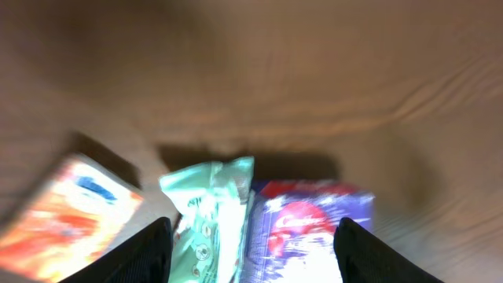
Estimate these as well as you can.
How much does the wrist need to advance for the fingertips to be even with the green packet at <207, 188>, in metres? 0.081 m
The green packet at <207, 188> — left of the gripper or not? yes
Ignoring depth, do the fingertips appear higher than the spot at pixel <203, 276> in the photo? yes
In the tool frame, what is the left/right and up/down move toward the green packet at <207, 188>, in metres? left: 0.033 m / down: 0.039 m
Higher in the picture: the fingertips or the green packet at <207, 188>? the green packet at <207, 188>
